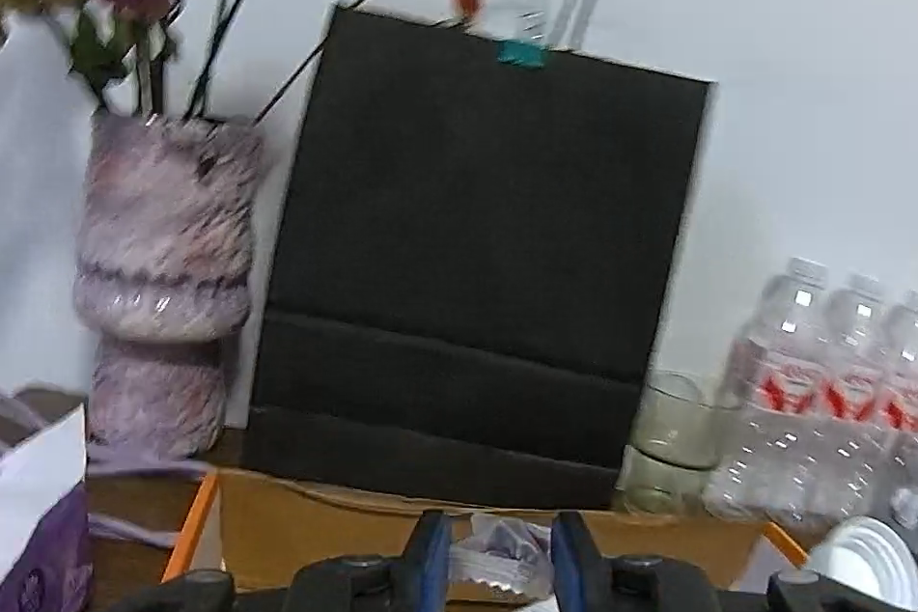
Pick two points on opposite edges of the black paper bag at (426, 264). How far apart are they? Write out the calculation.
True size ≈ 24.4 cm
Edge pixels: (279, 233), (660, 314)
Size in the image = √((660 - 279)² + (314 - 233)²) = 390 px
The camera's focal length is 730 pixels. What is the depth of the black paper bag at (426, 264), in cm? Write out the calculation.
Depth = focal length × true size / size in the image = 730 × 24.4 / 390 = 45.7 cm
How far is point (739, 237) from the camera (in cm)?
56.3
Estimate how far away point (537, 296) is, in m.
0.452
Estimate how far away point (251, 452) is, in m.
0.455
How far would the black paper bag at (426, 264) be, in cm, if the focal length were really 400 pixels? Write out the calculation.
Depth = focal length × true size / size in the image = 400 × 24.4 / 390 = 25.0 cm
